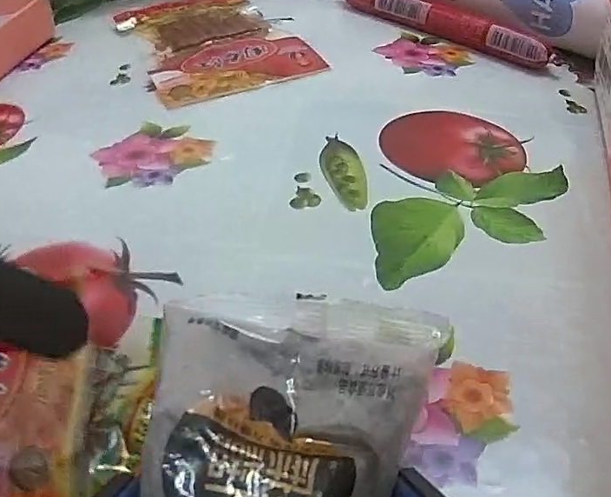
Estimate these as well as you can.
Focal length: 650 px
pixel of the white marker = not in this picture
pixel of the red sausage stick = (452, 23)
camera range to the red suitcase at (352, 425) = not in the image
